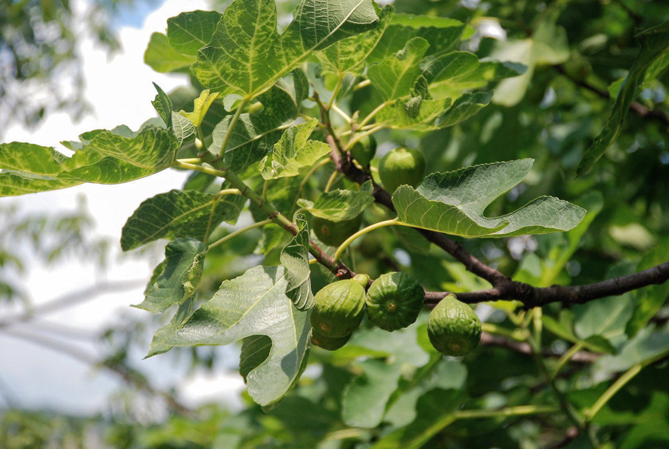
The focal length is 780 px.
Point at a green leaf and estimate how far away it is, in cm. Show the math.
Pixel: (473, 198)
Edge pixels: (393, 198), (584, 211)
Span in pixels = √((584 - 393)² + (211 - 198)²) = 191 px
Physical span ≈ 12.9 cm
Depth = focal length · physical span / span in pixels = 780 · 12.9 / 191 = 52.7 cm
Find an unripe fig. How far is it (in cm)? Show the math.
Pixel: (339, 307)
Edge pixels: (319, 334), (364, 274)
Span in pixels = √((364 - 319)² + (334 - 274)²) = 75 px
Physical span ≈ 4.9 cm
Depth = focal length · physical span / span in pixels = 780 · 4.9 / 75 = 51.0 cm
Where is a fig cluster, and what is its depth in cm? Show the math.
Pixel: (390, 313)
Edge pixels: (314, 303), (480, 322)
Span in pixels = √((480 - 314)² + (322 - 303)²) = 167 px
Physical span ≈ 11.2 cm
Depth = focal length · physical span / span in pixels = 780 · 11.2 / 167 = 52.3 cm
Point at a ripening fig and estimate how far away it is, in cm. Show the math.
Pixel: (453, 327)
Edge pixels: (444, 298), (462, 354)
Span in pixels = √((462 - 444)² + (354 - 298)²) = 59 px
Physical span ≈ 4.0 cm
Depth = focal length · physical span / span in pixels = 780 · 4.0 / 59 = 52.9 cm
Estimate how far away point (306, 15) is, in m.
0.54
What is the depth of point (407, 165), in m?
0.61
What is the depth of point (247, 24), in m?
0.53
